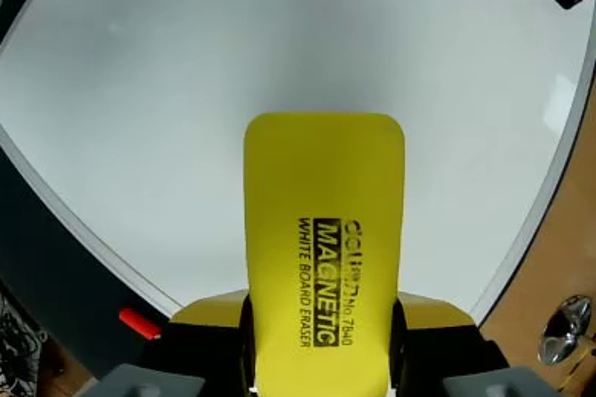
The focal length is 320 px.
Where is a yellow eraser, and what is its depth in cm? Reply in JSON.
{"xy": [326, 213], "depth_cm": 9.5}
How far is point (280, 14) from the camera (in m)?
0.24
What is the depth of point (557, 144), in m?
0.25
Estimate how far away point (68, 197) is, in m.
0.22
